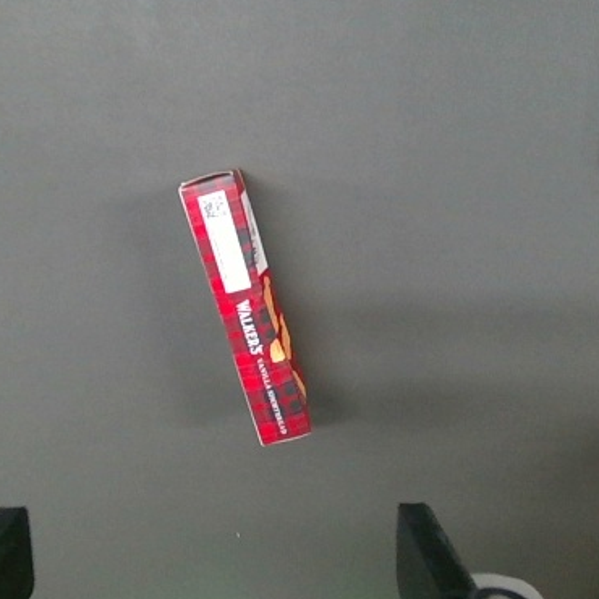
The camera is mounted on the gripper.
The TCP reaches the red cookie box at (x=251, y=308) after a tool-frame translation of 1.1cm to the right, 0.2cm up and 30.3cm forward.
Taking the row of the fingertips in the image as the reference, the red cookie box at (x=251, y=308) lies above it.
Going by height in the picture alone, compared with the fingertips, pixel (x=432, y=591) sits lower.
